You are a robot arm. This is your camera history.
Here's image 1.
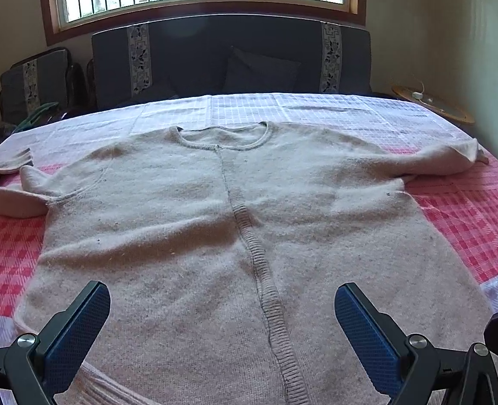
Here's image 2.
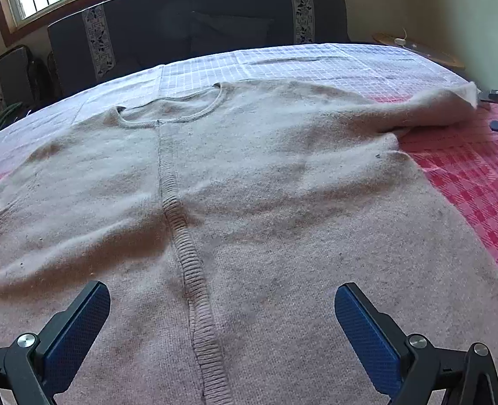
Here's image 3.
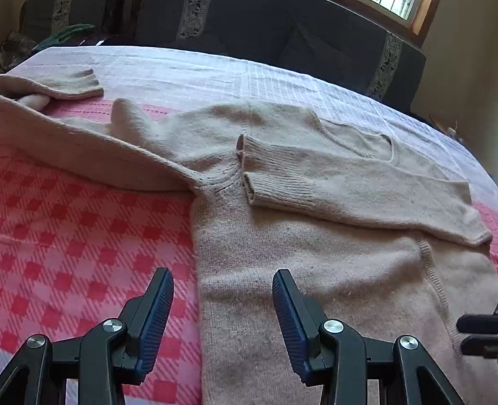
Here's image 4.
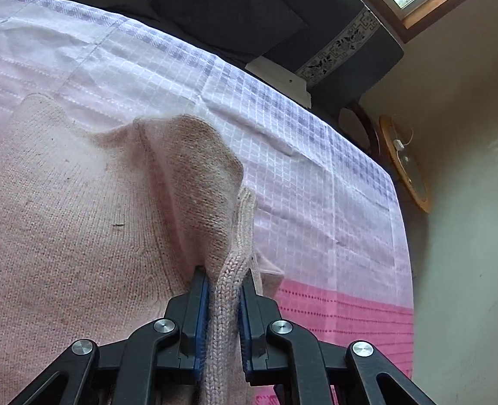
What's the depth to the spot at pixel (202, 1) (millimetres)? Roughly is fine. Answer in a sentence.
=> It's 765mm away.
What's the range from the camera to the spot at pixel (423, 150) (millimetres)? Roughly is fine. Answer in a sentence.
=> The depth is 1460mm.
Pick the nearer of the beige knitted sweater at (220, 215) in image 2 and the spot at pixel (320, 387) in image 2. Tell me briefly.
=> Closer: the spot at pixel (320, 387) in image 2
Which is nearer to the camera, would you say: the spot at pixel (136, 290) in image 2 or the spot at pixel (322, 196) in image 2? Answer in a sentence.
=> That's the spot at pixel (136, 290) in image 2.
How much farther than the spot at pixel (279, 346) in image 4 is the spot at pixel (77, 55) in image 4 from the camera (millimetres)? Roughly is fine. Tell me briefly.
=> Close to 148mm.
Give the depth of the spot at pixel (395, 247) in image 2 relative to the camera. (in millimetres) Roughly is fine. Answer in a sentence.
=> That's 166mm.
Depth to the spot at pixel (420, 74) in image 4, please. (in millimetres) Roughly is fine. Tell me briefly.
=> Maybe 1141mm.
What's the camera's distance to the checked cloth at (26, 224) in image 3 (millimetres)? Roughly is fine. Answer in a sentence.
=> The checked cloth at (26, 224) in image 3 sits about 148mm away.
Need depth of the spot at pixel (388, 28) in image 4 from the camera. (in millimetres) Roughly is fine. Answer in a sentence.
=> The camera is 988mm from the spot at pixel (388, 28) in image 4.
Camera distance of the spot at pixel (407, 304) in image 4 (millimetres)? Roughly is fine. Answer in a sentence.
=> That's 459mm.
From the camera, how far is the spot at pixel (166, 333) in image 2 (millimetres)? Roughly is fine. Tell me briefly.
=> Looks like 133mm.
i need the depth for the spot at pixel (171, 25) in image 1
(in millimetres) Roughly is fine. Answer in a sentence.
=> The depth is 1087mm.
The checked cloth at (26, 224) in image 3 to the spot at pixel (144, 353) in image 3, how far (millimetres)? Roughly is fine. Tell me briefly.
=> Estimated: 161mm.
